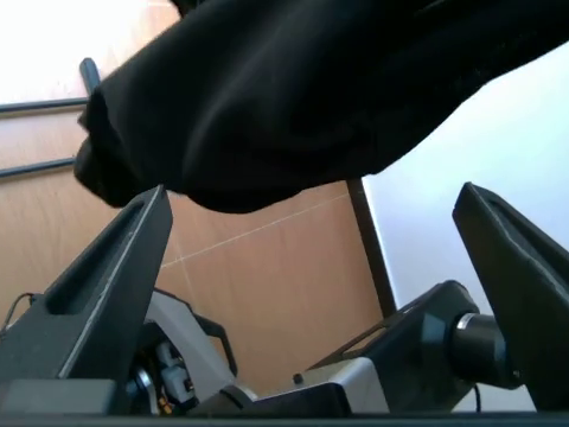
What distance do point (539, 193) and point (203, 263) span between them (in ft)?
3.503

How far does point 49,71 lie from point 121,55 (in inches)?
8.43

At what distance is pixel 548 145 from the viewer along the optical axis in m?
1.099

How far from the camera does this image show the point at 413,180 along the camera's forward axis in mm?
1463

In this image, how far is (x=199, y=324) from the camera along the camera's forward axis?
100.0cm

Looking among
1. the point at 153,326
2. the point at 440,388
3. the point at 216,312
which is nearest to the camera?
the point at 440,388

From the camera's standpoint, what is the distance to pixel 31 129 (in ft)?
3.374

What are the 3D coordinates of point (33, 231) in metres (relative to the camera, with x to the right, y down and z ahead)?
(-0.664, 0.049, 1.020)

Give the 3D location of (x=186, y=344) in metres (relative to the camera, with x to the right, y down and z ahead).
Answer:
(-0.237, 0.318, 0.935)

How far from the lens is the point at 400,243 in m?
1.585

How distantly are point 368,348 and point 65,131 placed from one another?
3.372ft

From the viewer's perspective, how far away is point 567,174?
108.2cm

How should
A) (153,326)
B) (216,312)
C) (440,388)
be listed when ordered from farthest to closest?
(216,312), (153,326), (440,388)

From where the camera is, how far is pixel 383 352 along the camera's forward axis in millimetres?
434

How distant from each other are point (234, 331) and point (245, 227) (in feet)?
1.200

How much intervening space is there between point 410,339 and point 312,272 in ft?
3.604

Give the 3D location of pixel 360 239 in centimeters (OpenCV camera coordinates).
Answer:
(34.0, 11.4, 173.0)

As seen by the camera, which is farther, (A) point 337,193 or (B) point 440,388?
(A) point 337,193

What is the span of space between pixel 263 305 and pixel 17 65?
1042 millimetres

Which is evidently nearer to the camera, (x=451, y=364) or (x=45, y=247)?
(x=451, y=364)

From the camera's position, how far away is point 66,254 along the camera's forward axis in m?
1.060

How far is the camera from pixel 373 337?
447 mm
